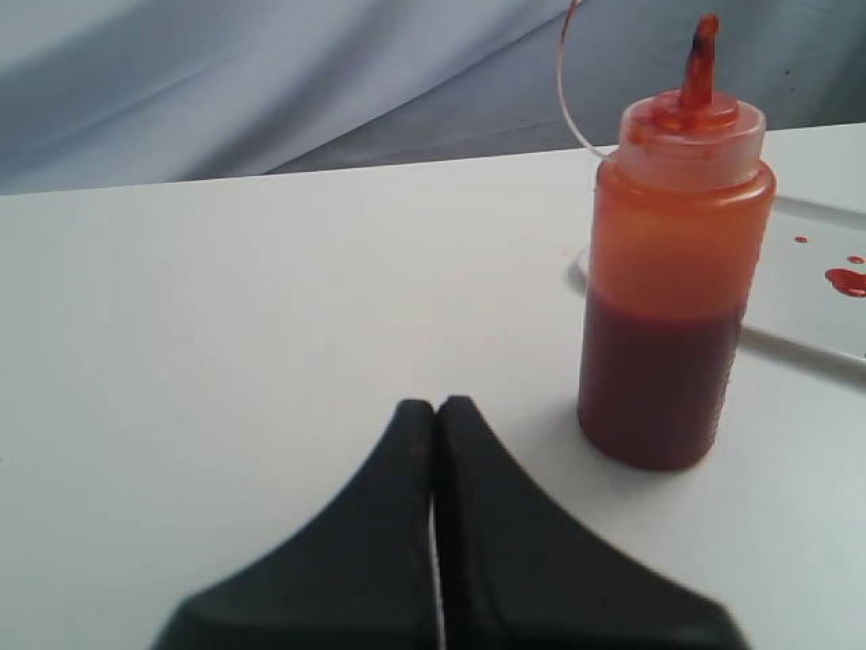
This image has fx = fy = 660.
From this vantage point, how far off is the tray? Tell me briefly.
19 in from the camera.
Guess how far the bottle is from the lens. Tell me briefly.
Maybe 11 in.
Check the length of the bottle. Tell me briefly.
close to 8 in
